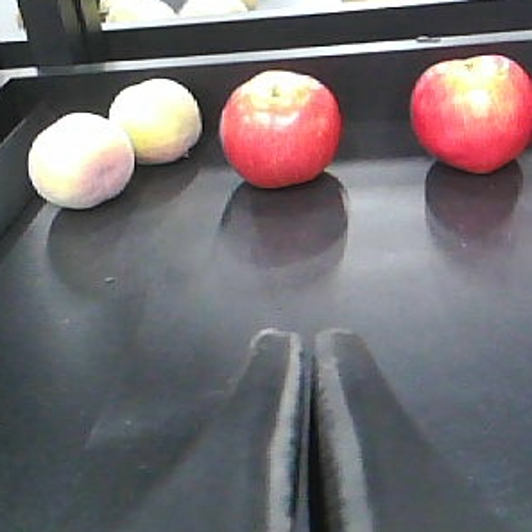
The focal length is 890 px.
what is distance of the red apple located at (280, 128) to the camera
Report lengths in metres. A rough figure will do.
Roughly 0.68 m from the viewpoint.
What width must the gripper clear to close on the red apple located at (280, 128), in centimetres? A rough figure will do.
Roughly 10 cm.
